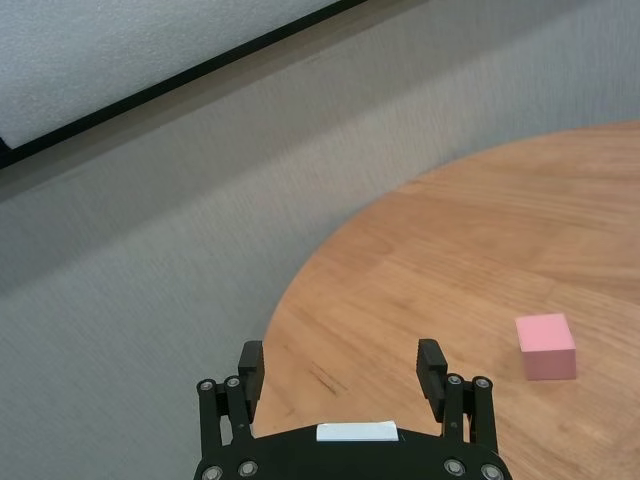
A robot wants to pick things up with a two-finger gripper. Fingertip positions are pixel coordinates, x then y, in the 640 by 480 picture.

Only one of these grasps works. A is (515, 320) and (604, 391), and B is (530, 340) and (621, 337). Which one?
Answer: A

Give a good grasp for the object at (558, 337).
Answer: [[503, 357], [591, 353]]

